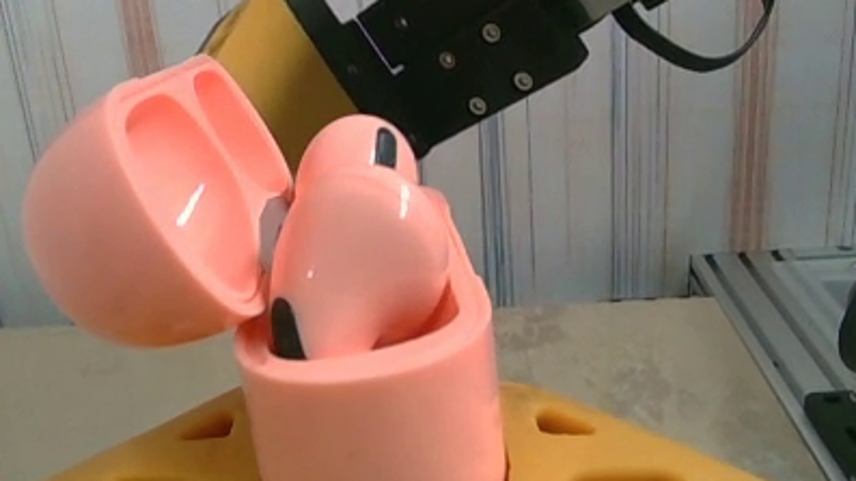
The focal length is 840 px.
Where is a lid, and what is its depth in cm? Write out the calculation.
Location: (145, 201)
Edges: (101, 97), (218, 331)
Apparent size = sqrt((218 - 101)**2 + (331 - 97)**2) = 262 px
Actual size ~ 2.3 cm
Depth = focal length * actual size / apparent size = 840 * 2.3 / 262 = 7.4 cm
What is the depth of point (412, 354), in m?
0.07
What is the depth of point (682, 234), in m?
0.76
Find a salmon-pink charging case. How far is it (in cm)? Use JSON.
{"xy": [380, 458], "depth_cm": 6.6}
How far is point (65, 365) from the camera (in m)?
0.69
